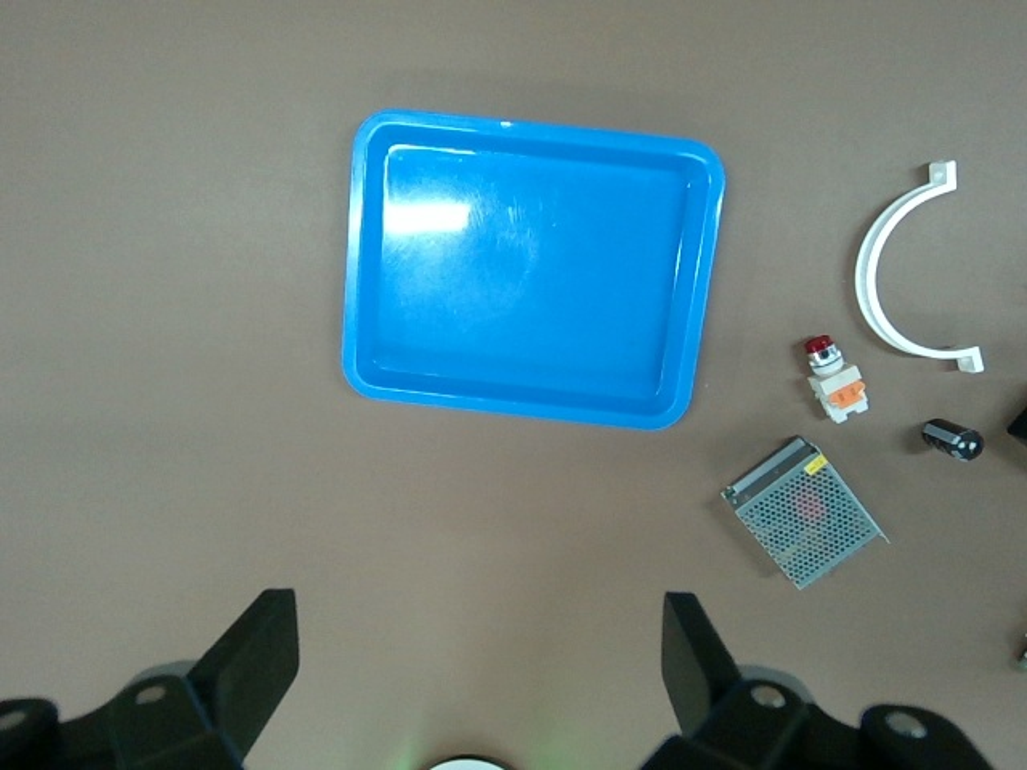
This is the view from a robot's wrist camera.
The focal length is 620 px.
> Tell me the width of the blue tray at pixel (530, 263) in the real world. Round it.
33 cm
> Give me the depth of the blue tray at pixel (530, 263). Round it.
59 cm
